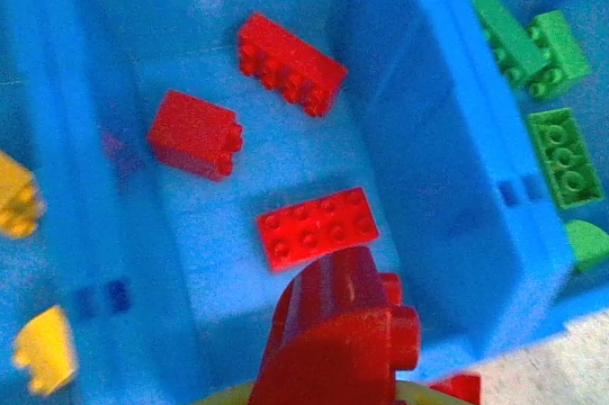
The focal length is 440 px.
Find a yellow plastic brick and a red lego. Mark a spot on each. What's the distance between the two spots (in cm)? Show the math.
Yellow plastic brick: pixel (43, 344), depth ≈ 20.3 cm
Red lego: pixel (285, 63), depth ≈ 24.8 cm
Difference across the image ≈ 18.6 cm
Depth difference = 24.8 - 20.3 = 4.5 cm
Distance = sqrt(difference across the image^2 + depth difference^2) = sqrt(18.6^2 + 4.5^2) = 19.1 cm
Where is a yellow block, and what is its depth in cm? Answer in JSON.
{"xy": [0, 195], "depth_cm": 21.0}
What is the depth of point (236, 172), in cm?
26.1
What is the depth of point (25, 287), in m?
0.232
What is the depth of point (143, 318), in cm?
13.9
